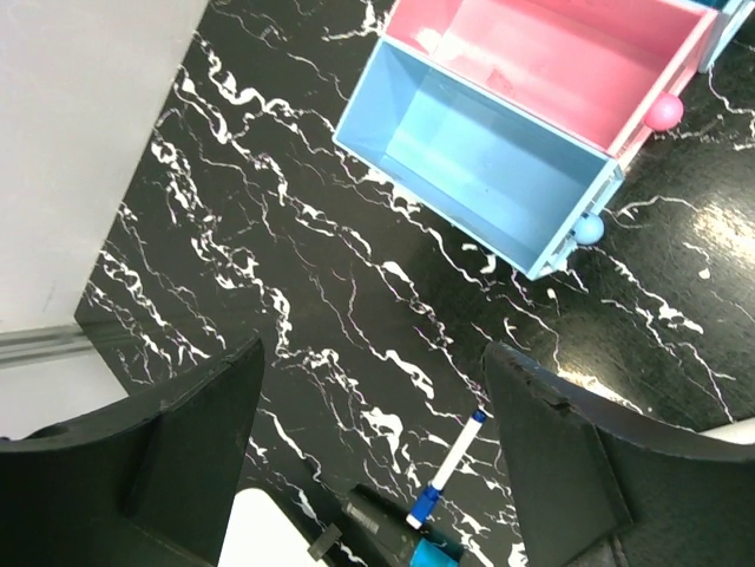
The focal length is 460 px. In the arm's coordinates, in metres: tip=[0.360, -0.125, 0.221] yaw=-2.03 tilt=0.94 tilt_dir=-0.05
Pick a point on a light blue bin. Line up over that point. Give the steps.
Light blue bin: pixel (472, 164)
Where the gripper would land: (514, 308)
Gap right in the picture: about -0.032 m
Gap up in the picture: about 0.105 m
Picture right, in the arm's axes = (cos(yaw), sin(yaw)) = (cos(-2.03), sin(-2.03)) = (-0.443, -0.896)
Picture up, in the arm's axes = (-sin(yaw), cos(yaw)) = (0.896, -0.443)
Move = gap right * picture right + gap up * picture up = -0.032 * (-0.443, -0.896) + 0.105 * (0.896, -0.443) = (0.108, -0.018) m
New position = tip + move = (0.360, -0.125) + (0.108, -0.018) = (0.468, -0.143) m
Length of the move = sqrt(0.108^2 + (-0.018)^2) = 0.109 m
Lined up to begin with (within 0.02 m)? 0.109 >= 0.02, so no
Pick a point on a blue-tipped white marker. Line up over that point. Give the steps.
Blue-tipped white marker: pixel (448, 467)
Where the gripper would land: (514, 308)
Gap right in the picture: about -0.047 m
Gap up in the picture: about -0.127 m
Picture right, in the arm's axes = (cos(yaw), sin(yaw)) = (cos(-2.03), sin(-2.03)) = (-0.443, -0.896)
Picture up, in the arm's axes = (-sin(yaw), cos(yaw)) = (0.896, -0.443)
Move = gap right * picture right + gap up * picture up = -0.047 * (-0.443, -0.896) + (-0.127) * (0.896, -0.443) = (-0.093, 0.098) m
New position = tip + move = (0.360, -0.125) + (-0.093, 0.098) = (0.267, -0.027) m
Length of the move = sqrt((-0.093)^2 + 0.098^2) = 0.135 m
Lined up to begin with (within 0.02 m)? 0.135 >= 0.02, so no
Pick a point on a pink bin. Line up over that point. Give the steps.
Pink bin: pixel (555, 59)
Where the gripper would land: (514, 308)
Gap right in the picture: about 0.025 m
Gap up in the picture: about 0.170 m
Picture right, in the arm's axes = (cos(yaw), sin(yaw)) = (cos(-2.03), sin(-2.03)) = (-0.443, -0.896)
Picture up, in the arm's axes = (-sin(yaw), cos(yaw)) = (0.896, -0.443)
Move = gap right * picture right + gap up * picture up = 0.025 * (-0.443, -0.896) + 0.170 * (0.896, -0.443) = (0.141, -0.098) m
New position = tip + move = (0.360, -0.125) + (0.141, -0.098) = (0.501, -0.223) m
Length of the move = sqrt(0.141^2 + (-0.098)^2) = 0.172 m
Lined up to begin with (within 0.02 m)? 0.172 >= 0.02, so no
